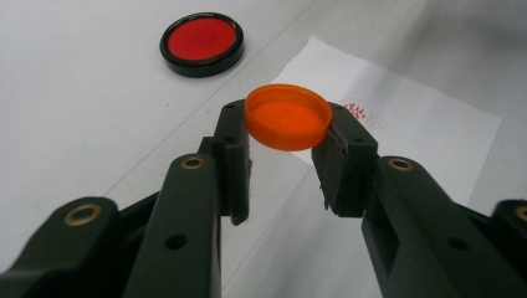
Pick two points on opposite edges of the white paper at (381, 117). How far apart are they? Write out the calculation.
Physical size ≈ 14.7 cm
Opposite edges: (281, 73), (482, 162)
Size in the image = √((482 - 281)² + (162 - 73)²) = 220 px
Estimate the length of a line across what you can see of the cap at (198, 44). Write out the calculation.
Physical size ≈ 6.6 cm
Opposite edges: (160, 44), (242, 44)
Size in the image = 242 - 160 = 82 px
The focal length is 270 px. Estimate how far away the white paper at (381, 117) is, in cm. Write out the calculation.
Distance = focal length · physical size / size in the image = 270 · 14.7 / 220 = 18.0 cm
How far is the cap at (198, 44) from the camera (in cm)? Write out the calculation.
Distance = focal length · physical size / size in the image = 270 · 6.6 / 82 = 21.7 cm
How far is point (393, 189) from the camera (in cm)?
6.2
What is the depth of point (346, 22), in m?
0.243
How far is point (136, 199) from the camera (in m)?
0.162
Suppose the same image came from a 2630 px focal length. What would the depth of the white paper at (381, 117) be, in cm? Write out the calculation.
Distance = focal length · physical size / size in the image = 2630 · 14.7 / 220 = 175.7 cm
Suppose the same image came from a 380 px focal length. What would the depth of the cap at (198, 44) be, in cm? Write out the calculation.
Distance = focal length · physical size / size in the image = 380 · 6.6 / 82 = 30.6 cm
